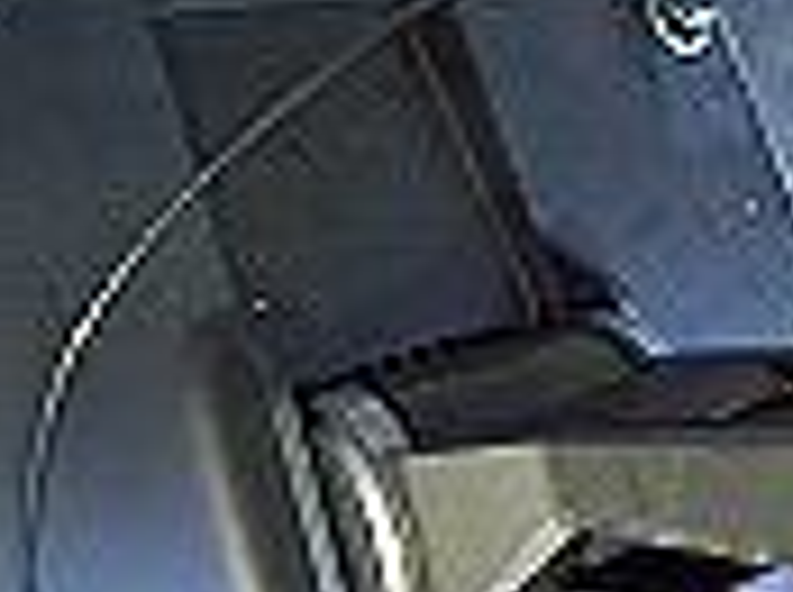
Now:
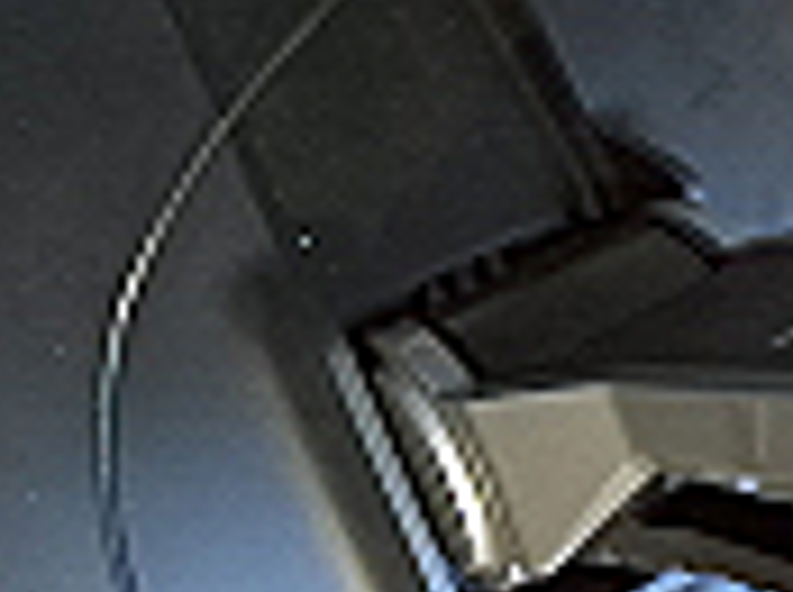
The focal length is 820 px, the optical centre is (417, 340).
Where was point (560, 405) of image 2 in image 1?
[493, 460]
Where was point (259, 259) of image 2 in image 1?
[215, 314]
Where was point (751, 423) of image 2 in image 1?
[668, 473]
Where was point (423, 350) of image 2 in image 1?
[366, 413]
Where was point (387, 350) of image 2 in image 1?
[329, 411]
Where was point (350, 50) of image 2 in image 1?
[328, 139]
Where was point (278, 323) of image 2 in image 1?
[225, 375]
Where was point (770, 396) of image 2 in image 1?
[687, 450]
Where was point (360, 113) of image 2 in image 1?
[329, 197]
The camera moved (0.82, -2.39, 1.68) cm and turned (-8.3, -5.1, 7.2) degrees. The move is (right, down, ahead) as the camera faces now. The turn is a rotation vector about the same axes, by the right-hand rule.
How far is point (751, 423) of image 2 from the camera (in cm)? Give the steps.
Same point in image 1: (668, 473)
Lens distortion: small
Without the rotation = (668, 473) rotated by (8.3, 5.1, -7.2) degrees = (755, 318)
Shift in y = 318 - 423 = -105 px
Pixels from centre = 318 - 340 = -22 px
Depth = (focal length * move down - pixels from centre * move ahead) / shift = (820 * (-2.39) - (-22) * 1.68) / (-105) = (-1959.8 - (-36.96)) / (-105) = -1922.84 / (-105) = 18.3 cm
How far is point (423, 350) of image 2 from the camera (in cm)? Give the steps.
Same point in image 1: (366, 413)
Lens distortion: small
Without the rotation = (366, 413) rotated by (8.3, 5.1, -7.2) degrees = (441, 295)
Shift in y = 295 - 350 = -55 px
Pixels from centre = 295 - 340 = -45 px
Depth = (focal length * move down - pixels from centre * move ahead) / shift = (820 * (-2.39) - (-45) * 1.68) / (-55) = (-1959.8 - (-75.6)) / (-55) = -1884.2 / (-55) = 34.3 cm
